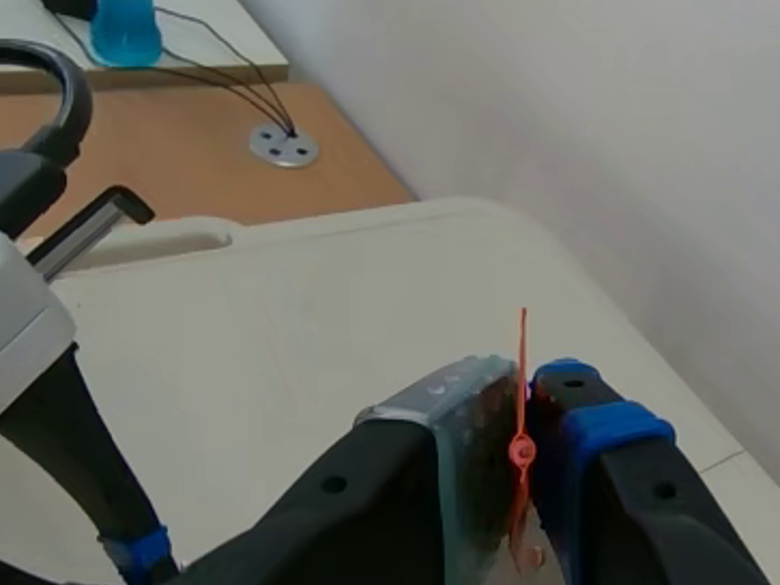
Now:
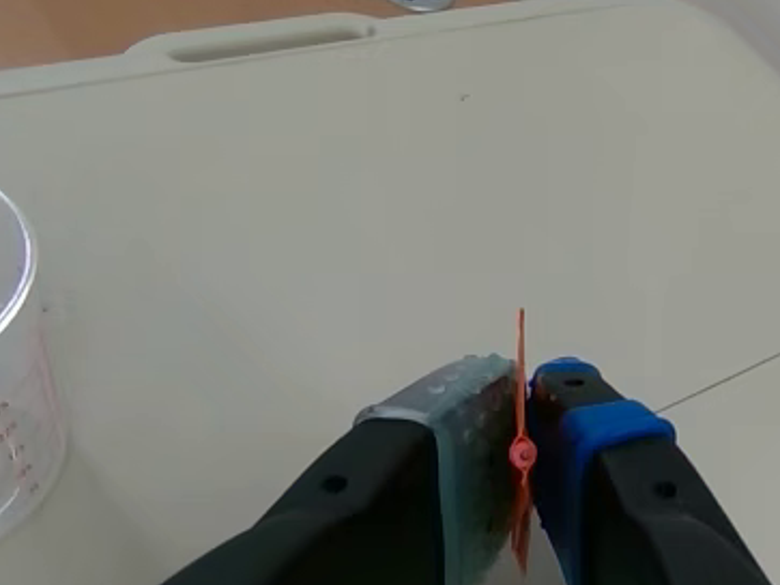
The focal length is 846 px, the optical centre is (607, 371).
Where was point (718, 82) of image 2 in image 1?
[539, 286]
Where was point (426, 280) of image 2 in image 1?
[267, 480]
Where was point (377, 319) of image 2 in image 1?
[220, 518]
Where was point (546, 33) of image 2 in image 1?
[390, 240]
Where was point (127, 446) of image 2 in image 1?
out of view
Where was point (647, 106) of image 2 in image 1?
[475, 310]
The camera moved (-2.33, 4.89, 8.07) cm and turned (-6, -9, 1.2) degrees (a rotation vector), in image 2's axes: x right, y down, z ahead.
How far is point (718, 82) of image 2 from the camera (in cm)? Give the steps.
In image 1: (539, 286)
Lens distortion: small
Without the rotation = (539, 286) rotated by (6, 9, -1.2) degrees = (670, 195)
Disparity in y = 195 - 82 = 113 px
Pixels from centre = 195 - 371 = -176 px
Depth = (focal length * move down - pixels from centre * move ahead) / disparity = (846 * 4.89 - (-176) * 8.07) / 113 = (4136.94 - (-1420.32)) / 113 = 5557.26 / 113 = 49.2 cm
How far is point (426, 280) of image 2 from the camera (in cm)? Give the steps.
In image 1: (267, 480)
Lens distortion: small
Without the rotation = (267, 480) rotated by (6, 9, -1.2) degrees = (417, 393)
Disparity in y = 393 - 280 = 113 px
Pixels from centre = 393 - 371 = 22 px
Depth = (focal length * move down - pixels from centre * move ahead) / disparity = (846 * 4.89 - 22 * 8.07) / 113 = (4136.94 - 177.54) / 113 = 3959.4 / 113 = 35.0 cm
